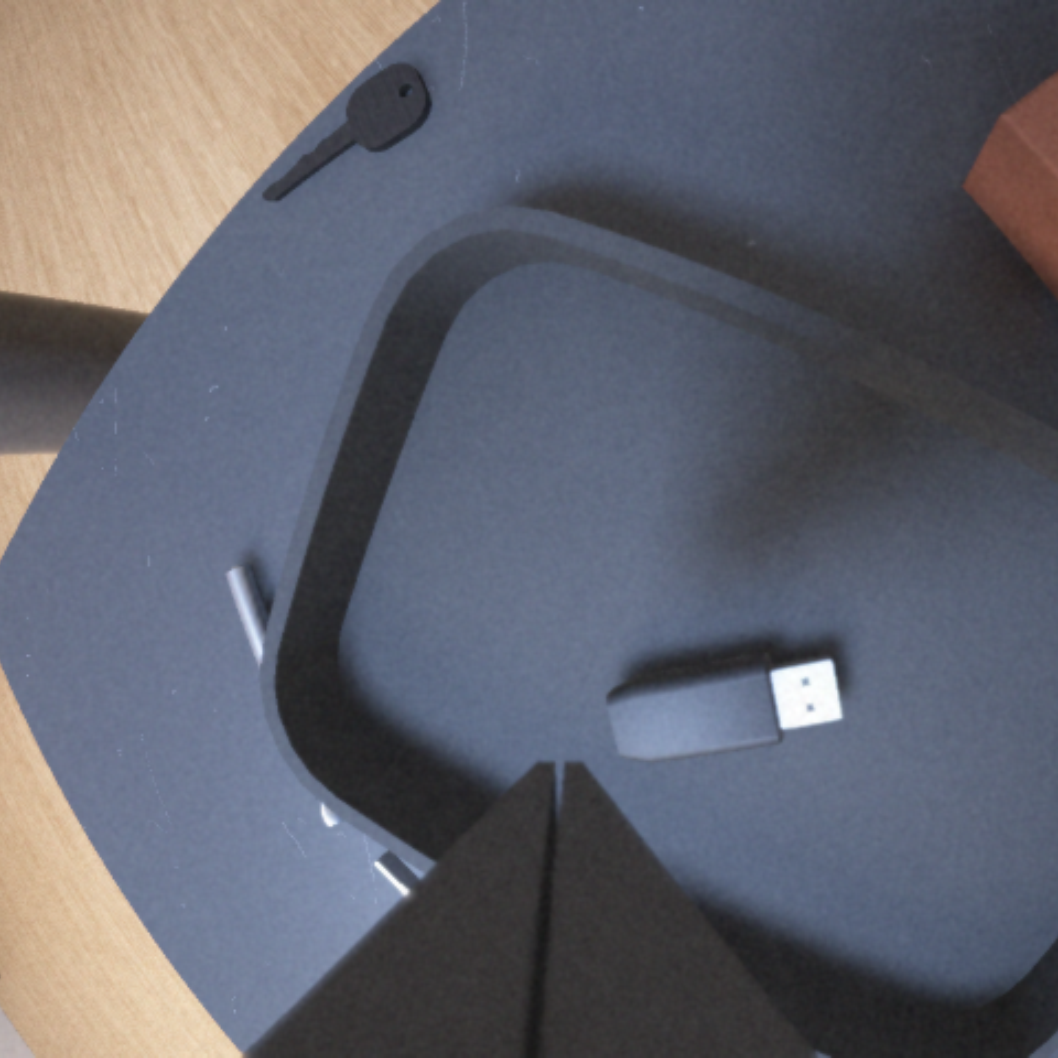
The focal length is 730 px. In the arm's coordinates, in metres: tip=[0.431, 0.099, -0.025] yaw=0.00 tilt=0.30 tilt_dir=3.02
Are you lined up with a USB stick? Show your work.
USB stick: pixel (719, 706)
Spot straight below the gripper: (628, 698)
Gap right in the image ≈ 0.017 m
Gap up in the image ≈ 0.000 m
Image right, in the arm's axes = (cos(yaw), sin(yaw)) = (cos(0.00), sin(0.00)) = (1.000, 0.000)
Image up, in the arm's axes = (-sin(yaw), cos(yaw)) = (0.000, 1.000)
Move = gap right * image right + gap up * image up = 0.017 * (1.000, 0.000) + 0.000 * (0.000, 1.000) = (0.017, 0.000) m
New position = tip + move = (0.431, 0.099) + (0.017, 0.000) = (0.448, 0.099) m
Length of the move = sqrt(0.017^2 + 0.000^2) = 0.017 m
Lined up (within 0.02 m)? 0.017 < 0.02, so yes
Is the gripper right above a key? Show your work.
Key: pixel (366, 124)
Spot straight below the gripper: (628, 698)
Gap right in the image ≈ -0.069 m
Gap up in the image ≈ 0.130 m
Image right, in the arm's axes = (cos(yaw), sin(yaw)) = (cos(0.00), sin(0.00)) = (1.000, 0.000)
Image up, in the arm's axes = (-sin(yaw), cos(yaw)) = (0.000, 1.000)
Move = gap right * image right + gap up * image up = -0.069 * (1.000, 0.000) + 0.130 * (0.000, 1.000) = (-0.069, 0.130) m
New position = tip + move = (0.431, 0.099) + (-0.069, 0.130) = (0.362, 0.229) m
Length of the move = sqrt((-0.069)^2 + 0.130^2) = 0.147 m
Lined up (within 0.02 m)? 0.147 >= 0.02, so no
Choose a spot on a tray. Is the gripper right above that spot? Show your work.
Tray: pixel (783, 521)
Spot straight below the gripper: (628, 698)
Gap right in the image ≈ 0.028 m
Gap up in the image ≈ 0.034 m
Image right, in the arm's axes = (cos(yaw), sin(yaw)) = (cos(0.00), sin(0.00)) = (1.000, 0.000)
Image up, in the arm's axes = (-sin(yaw), cos(yaw)) = (0.000, 1.000)
Move = gap right * image right + gap up * image up = 0.028 * (1.000, 0.000) + 0.034 * (0.000, 1.000) = (0.028, 0.034) m
New position = tip + move = (0.431, 0.099) + (0.028, 0.034) = (0.459, 0.133) m
Length of the move = sqrt(0.028^2 + 0.034^2) = 0.044 m
Lined up (within 0.02 m)? 0.044 >= 0.02, so no
